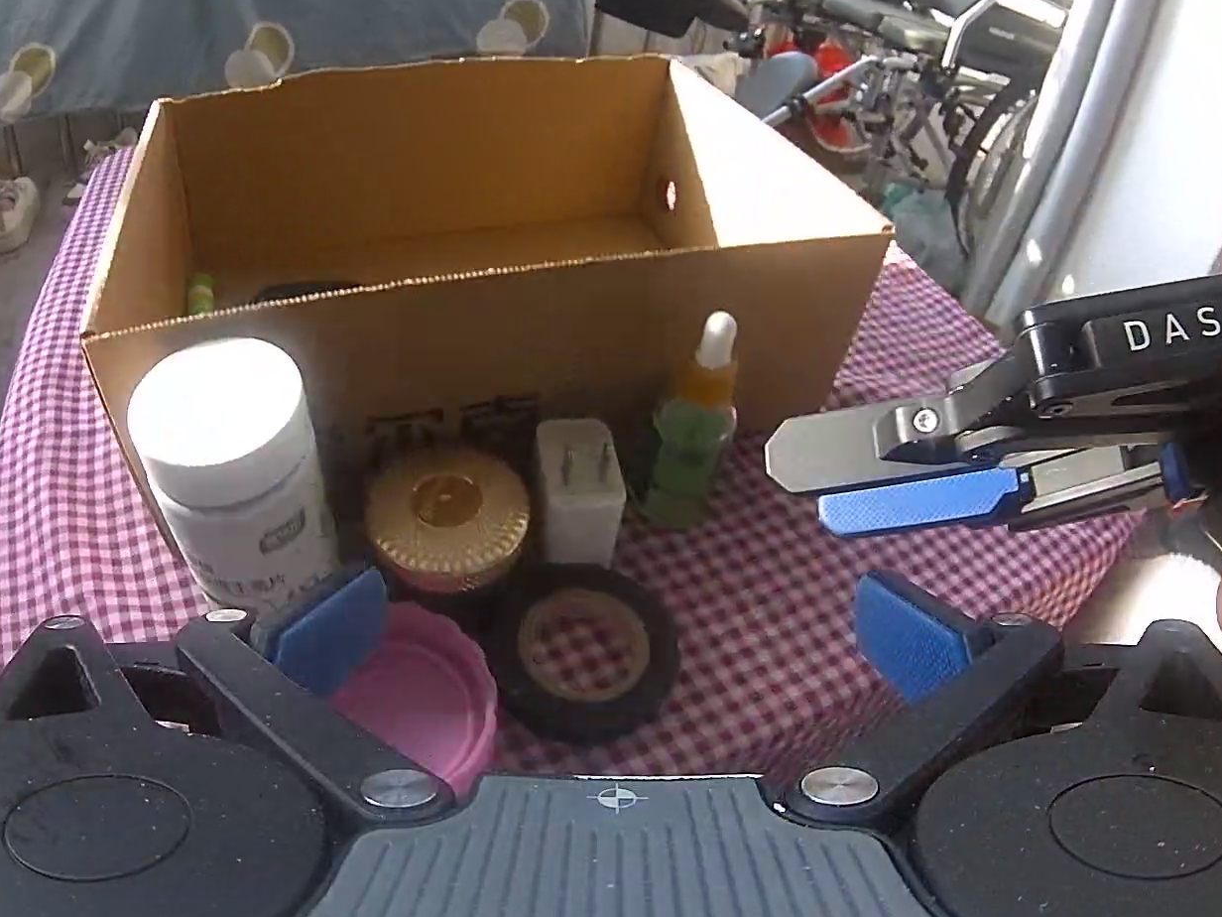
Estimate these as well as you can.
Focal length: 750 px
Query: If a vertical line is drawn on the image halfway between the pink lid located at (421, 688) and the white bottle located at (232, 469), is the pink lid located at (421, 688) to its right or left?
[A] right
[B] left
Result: [A] right
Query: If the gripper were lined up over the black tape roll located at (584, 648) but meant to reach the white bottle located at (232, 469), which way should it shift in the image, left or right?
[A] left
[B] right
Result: [A] left
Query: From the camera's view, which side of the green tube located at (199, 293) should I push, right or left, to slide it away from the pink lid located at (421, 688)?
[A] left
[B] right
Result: [B] right
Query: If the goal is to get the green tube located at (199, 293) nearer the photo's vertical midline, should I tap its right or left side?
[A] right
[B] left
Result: [B] left
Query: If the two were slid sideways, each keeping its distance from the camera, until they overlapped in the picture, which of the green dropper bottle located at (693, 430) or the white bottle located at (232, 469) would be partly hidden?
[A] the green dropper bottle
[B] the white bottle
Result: [A] the green dropper bottle
